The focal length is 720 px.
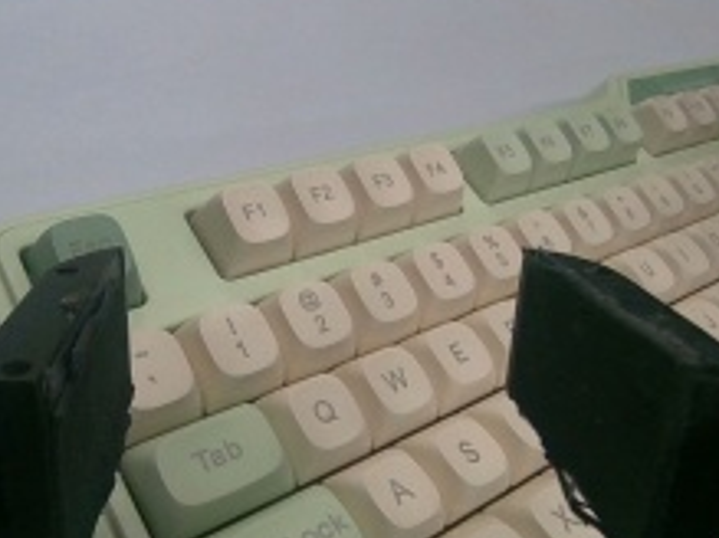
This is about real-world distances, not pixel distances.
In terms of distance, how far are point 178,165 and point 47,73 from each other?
0.054 m

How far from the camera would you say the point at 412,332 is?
16.0 centimetres

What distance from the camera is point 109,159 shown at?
20.2cm

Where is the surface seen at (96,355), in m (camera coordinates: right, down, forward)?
(-0.029, 0.010, 0.076)

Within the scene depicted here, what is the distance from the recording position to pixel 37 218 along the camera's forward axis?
0.138 meters

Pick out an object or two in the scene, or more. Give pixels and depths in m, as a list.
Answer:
- keyboard (405, 195): 0.178 m

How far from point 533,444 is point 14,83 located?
17.8 cm

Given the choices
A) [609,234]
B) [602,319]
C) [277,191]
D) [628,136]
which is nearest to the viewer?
[602,319]

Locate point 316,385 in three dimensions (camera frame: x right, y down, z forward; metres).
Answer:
(-0.008, 0.022, 0.135)

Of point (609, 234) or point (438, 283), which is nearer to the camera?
point (438, 283)

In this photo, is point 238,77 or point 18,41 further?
point 238,77

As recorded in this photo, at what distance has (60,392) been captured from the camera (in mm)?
67

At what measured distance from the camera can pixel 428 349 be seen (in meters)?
0.154

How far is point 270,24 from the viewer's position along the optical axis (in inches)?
11.25

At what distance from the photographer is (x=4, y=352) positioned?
6.8cm

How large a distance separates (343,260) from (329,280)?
0.012 meters

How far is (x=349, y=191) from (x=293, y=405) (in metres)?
0.058

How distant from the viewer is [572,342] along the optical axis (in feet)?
0.300
